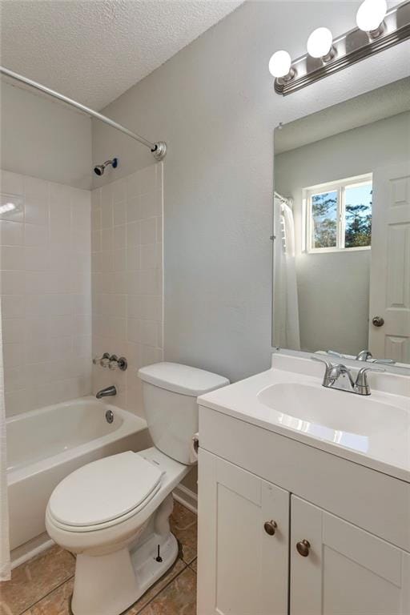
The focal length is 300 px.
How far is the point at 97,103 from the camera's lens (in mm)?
2086

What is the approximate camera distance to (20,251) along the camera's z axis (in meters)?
1.95

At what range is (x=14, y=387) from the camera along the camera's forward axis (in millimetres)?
1936

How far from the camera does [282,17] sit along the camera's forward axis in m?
1.20

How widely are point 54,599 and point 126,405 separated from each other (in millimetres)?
967

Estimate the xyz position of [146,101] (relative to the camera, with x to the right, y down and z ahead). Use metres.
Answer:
(-0.35, -1.24, 1.83)

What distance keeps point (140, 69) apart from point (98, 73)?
0.84ft

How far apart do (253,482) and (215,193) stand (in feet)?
4.01

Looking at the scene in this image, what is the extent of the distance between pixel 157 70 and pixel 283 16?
0.83m

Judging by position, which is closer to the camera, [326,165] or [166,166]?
[326,165]

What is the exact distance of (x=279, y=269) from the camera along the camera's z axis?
4.15 ft

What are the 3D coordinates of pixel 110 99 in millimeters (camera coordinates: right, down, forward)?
(-641, -1405, 2047)

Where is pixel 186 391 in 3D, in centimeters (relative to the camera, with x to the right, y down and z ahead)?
(-8, 35, 128)

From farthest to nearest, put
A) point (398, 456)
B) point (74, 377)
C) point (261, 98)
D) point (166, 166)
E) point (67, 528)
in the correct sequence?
point (74, 377) → point (166, 166) → point (261, 98) → point (67, 528) → point (398, 456)

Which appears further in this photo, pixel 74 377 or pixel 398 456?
pixel 74 377

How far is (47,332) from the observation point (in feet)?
6.88

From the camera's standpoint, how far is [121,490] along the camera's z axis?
45.0 inches

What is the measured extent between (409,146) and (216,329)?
101 cm

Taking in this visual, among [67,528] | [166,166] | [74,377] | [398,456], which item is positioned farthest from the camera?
[74,377]

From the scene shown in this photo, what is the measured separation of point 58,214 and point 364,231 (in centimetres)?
196

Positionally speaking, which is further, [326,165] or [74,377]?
[74,377]

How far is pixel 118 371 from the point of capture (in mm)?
2078

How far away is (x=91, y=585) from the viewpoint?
1104 mm
